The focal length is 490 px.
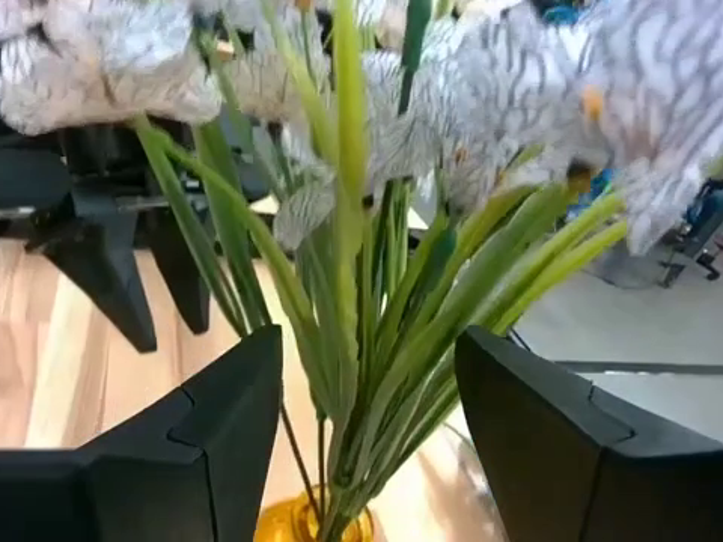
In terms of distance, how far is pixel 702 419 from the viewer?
7.322 feet

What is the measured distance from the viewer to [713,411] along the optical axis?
7.578ft

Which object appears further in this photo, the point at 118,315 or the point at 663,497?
the point at 118,315

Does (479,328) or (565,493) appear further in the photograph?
(479,328)

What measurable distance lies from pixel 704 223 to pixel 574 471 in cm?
394.1

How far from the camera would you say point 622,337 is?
2639 mm

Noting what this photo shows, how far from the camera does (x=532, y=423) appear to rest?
7.7 centimetres

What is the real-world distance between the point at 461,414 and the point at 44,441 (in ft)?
1.071

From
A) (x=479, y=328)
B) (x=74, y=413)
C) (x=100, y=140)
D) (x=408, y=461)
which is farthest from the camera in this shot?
(x=408, y=461)

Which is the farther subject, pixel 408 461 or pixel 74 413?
pixel 408 461

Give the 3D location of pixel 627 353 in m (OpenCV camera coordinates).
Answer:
(1.333, 0.412, 2.520)

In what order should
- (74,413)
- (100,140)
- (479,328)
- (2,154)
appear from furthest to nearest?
(74,413) → (100,140) → (2,154) → (479,328)

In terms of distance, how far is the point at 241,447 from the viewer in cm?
7.0

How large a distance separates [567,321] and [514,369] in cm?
273.6

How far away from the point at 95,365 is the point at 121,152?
197 millimetres

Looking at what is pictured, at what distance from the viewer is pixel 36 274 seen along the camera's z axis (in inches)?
16.10

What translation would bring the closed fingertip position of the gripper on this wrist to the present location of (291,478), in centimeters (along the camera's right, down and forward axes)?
(-5.4, 12.7, 22.9)

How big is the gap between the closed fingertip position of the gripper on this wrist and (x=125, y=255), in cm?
18.3

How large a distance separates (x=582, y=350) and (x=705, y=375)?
28.76 inches

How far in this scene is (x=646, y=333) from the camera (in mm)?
2773

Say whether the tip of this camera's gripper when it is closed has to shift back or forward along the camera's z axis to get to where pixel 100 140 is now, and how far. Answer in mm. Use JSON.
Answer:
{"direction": "forward", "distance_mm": 115}

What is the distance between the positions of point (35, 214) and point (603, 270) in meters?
3.547

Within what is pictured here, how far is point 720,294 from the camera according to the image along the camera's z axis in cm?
362.6

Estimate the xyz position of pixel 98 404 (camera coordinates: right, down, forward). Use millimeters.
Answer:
(-184, 93, 331)

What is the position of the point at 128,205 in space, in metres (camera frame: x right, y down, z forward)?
(-0.117, -0.033, 0.239)

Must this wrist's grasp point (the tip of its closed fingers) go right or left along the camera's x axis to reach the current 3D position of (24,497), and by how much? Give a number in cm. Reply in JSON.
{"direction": "left", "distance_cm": 2.7}

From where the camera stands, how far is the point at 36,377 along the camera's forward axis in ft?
1.083
